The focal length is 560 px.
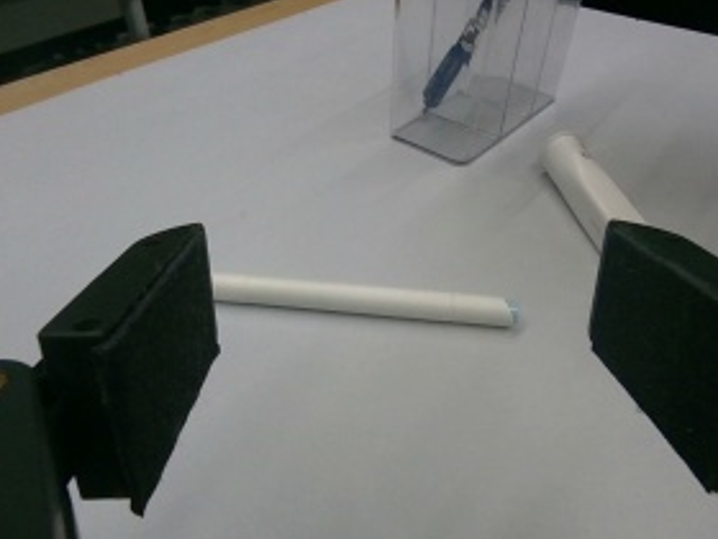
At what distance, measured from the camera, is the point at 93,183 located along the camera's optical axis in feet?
1.076

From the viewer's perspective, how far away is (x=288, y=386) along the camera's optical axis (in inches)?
8.73

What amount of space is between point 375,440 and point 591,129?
0.278 meters

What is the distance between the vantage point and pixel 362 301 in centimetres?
24.5

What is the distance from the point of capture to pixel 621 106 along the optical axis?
15.78 inches

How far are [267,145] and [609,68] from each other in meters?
0.289

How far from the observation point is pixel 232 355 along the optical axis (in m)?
0.233

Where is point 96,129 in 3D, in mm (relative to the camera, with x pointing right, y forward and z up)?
(-175, 374, 93)

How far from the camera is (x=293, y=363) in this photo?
23.0cm

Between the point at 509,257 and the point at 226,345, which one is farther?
the point at 509,257

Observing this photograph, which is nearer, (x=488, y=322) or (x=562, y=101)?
(x=488, y=322)

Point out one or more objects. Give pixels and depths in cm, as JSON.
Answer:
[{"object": "pen", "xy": [362, 299], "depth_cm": 24.5}]

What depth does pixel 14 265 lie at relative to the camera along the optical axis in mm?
274

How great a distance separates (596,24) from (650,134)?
21.2cm

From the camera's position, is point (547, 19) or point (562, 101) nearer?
point (547, 19)

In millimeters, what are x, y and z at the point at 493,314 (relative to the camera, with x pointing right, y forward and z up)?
(58, 239, -19)

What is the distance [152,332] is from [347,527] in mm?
125

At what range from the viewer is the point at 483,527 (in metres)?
0.179
